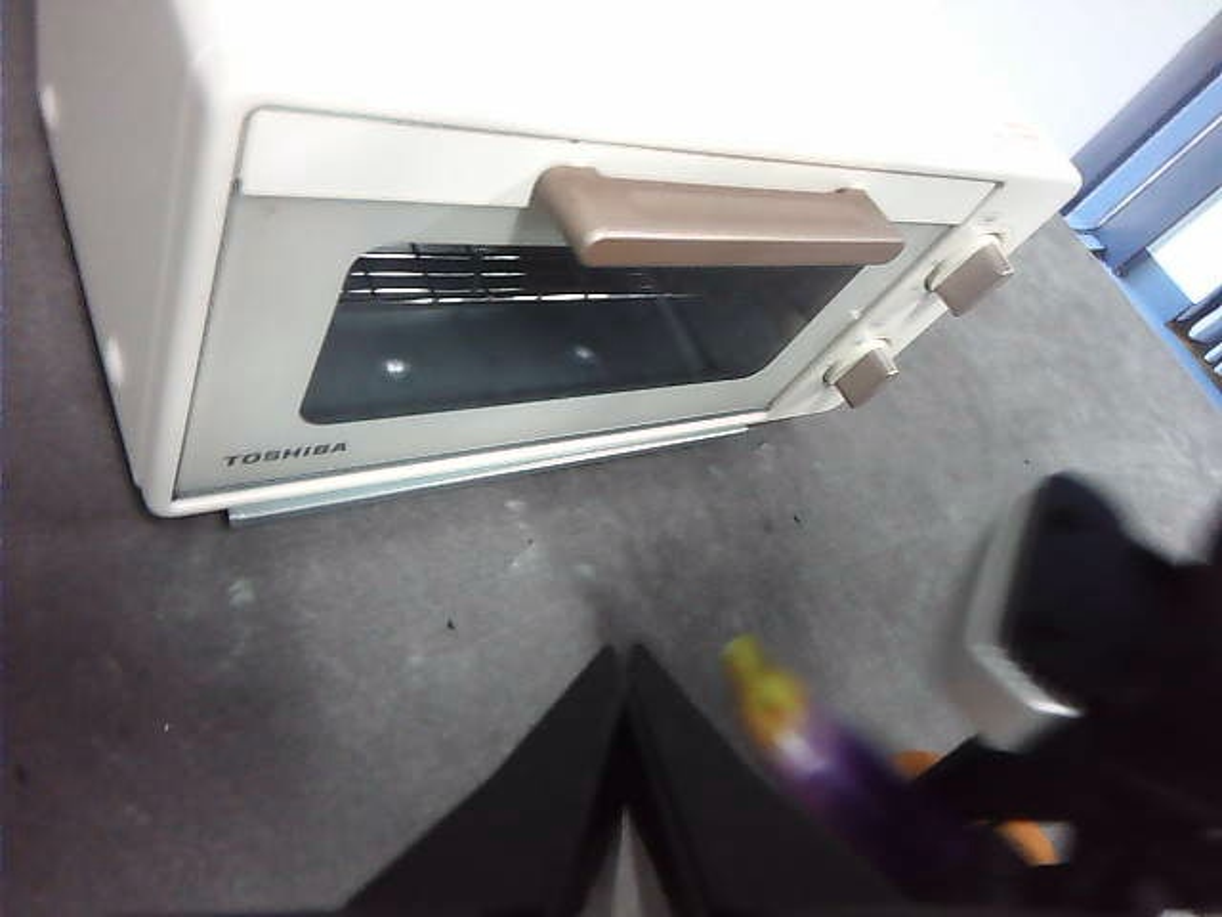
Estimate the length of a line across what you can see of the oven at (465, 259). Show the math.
Physical size ≈ 37.9 cm
Edge pixels: (77, 259), (1009, 259)
Size in pixels = 1009 - 77 = 932 px
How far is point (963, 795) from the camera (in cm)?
25.6
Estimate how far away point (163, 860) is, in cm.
26.8
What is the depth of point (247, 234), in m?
0.21
